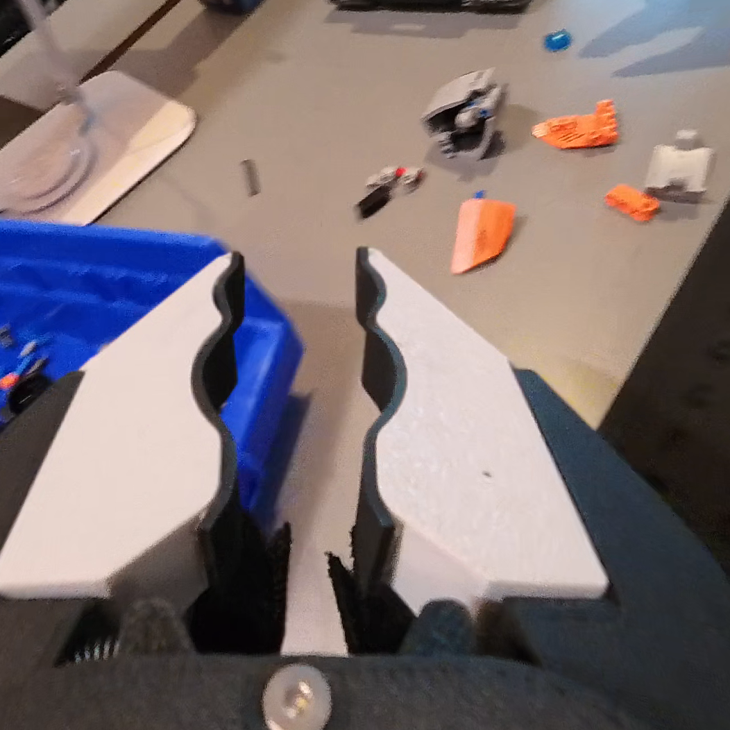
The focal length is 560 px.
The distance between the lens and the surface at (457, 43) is 38.1 cm.
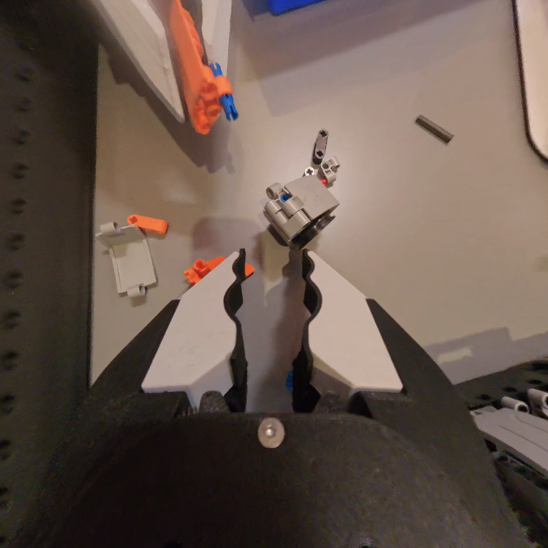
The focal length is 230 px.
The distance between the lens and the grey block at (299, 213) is 12.2 cm.
